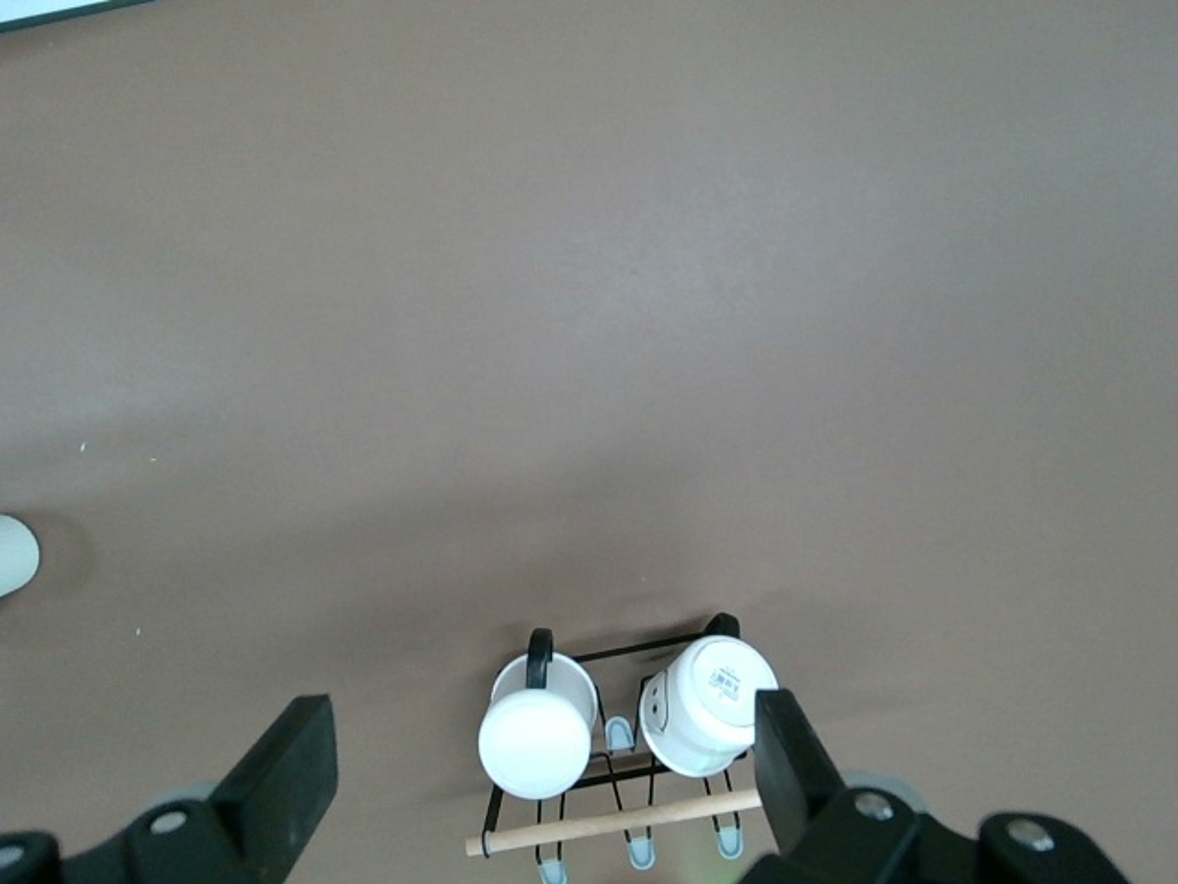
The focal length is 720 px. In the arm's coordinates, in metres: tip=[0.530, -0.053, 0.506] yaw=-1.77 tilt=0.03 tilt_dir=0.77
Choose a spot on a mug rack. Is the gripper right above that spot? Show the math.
Mug rack: pixel (619, 732)
Going straight down, the gripper lands at: (588, 453)
Error right in the picture: about 0.024 m
Error up in the picture: about -0.213 m
Picture right, in the arm's axes = (cos(yaw), sin(yaw)) = (cos(-1.77), sin(-1.77)) = (-0.198, -0.980)
Picture up, in the arm's axes = (-sin(yaw), cos(yaw)) = (0.980, -0.198)
Move = error right * picture right + error up * picture up = 0.024 * (-0.198, -0.980) + (-0.213) * (0.980, -0.198) = (-0.213, 0.019) m
Target = tip + move = (0.530, -0.053) + (-0.213, 0.019) = (0.317, -0.034) m
Distance to move = sqrt((-0.213)^2 + 0.019^2) = 0.214 m
Lined up (within 0.02 m)? 0.214 >= 0.02, so no
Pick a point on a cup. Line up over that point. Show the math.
Cup: pixel (696, 709)
Going straight down, the gripper lands at: (588, 453)
Error right in the picture: about 0.083 m
Error up in the picture: about -0.184 m
Picture right, in the arm's axes = (cos(yaw), sin(yaw)) = (cos(-1.77), sin(-1.77)) = (-0.198, -0.980)
Picture up, in the arm's axes = (-sin(yaw), cos(yaw)) = (0.980, -0.198)
Move = error right * picture right + error up * picture up = 0.083 * (-0.198, -0.980) + (-0.184) * (0.980, -0.198) = (-0.197, -0.045) m
Target = tip + move = (0.530, -0.053) + (-0.197, -0.045) = (0.333, -0.098) m
Distance to move = sqrt((-0.197)^2 + (-0.045)^2) = 0.202 m
Lined up already (within 0.02 m)? 0.202 >= 0.02, so no
